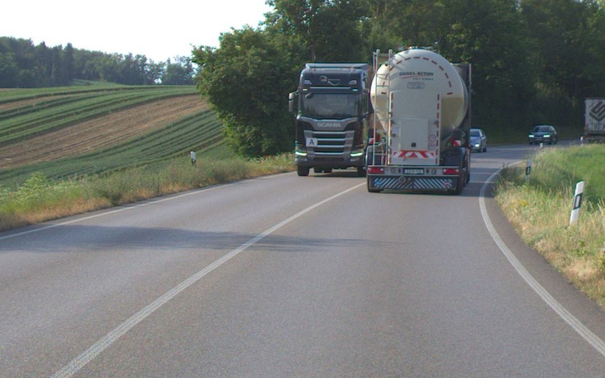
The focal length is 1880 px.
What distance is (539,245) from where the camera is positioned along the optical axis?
87.9 feet

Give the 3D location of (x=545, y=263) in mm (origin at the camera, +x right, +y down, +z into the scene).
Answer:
(2987, 916, 23077)

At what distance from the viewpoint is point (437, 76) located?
159 ft

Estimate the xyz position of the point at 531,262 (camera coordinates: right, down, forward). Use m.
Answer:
(2.83, 0.91, 23.25)

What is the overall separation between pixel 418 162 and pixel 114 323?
33443 millimetres

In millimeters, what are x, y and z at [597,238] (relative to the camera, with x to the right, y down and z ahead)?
(4033, 673, 25703)

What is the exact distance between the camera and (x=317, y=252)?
24586 millimetres

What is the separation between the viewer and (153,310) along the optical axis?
53.5ft

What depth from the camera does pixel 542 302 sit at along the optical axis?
17.9m

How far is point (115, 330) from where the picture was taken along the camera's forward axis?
1468 cm

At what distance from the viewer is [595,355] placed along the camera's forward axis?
44.6ft

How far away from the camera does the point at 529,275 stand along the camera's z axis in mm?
21201

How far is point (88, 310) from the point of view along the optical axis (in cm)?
1647

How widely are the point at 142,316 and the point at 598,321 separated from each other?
3891 mm

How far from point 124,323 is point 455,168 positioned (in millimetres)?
33397
